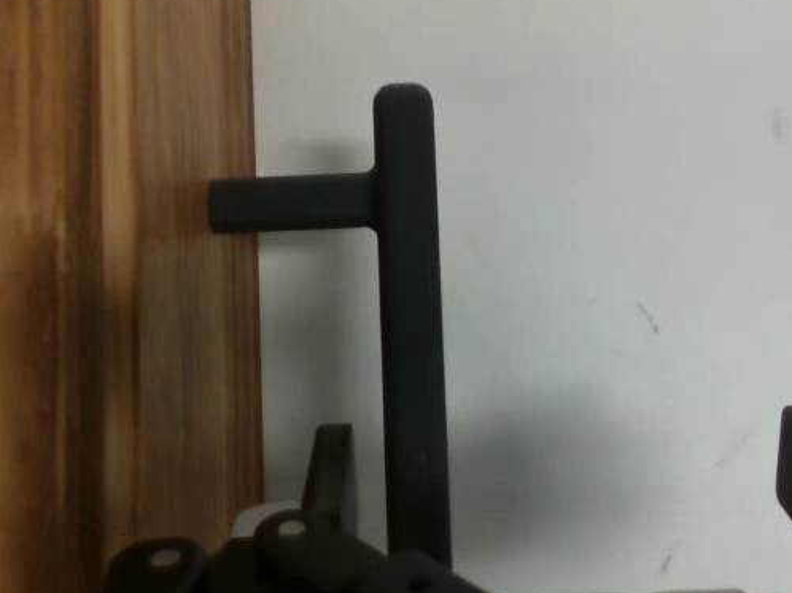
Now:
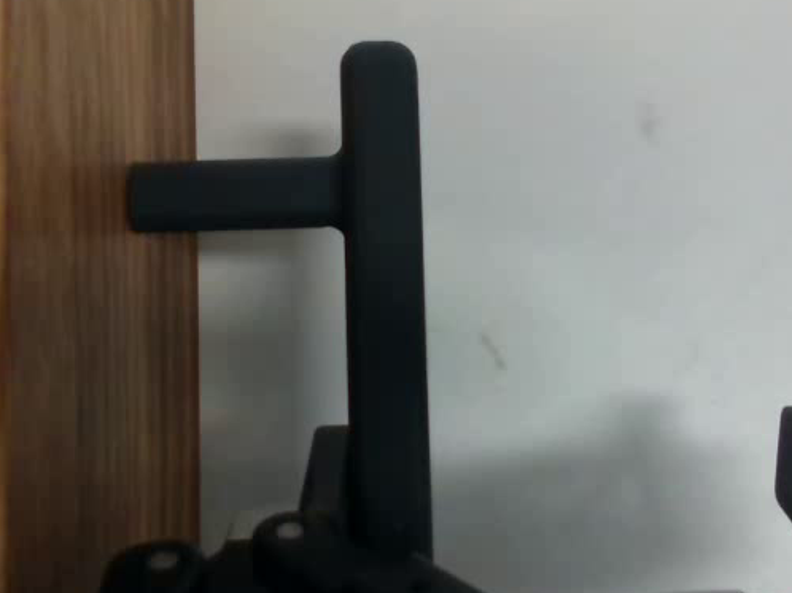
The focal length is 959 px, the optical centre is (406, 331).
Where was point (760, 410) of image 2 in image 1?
out of view
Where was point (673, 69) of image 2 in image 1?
out of view
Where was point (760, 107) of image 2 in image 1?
out of view
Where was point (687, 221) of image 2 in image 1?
out of view
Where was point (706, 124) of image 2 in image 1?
out of view
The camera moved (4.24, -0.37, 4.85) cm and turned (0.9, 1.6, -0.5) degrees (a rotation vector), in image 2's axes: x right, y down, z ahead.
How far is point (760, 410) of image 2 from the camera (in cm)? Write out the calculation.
In image 1: out of view, so can't triangulate
Depth ≈ 23.0 cm
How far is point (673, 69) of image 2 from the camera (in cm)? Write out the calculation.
In image 1: out of view, so can't triangulate
Depth ≈ 24.0 cm
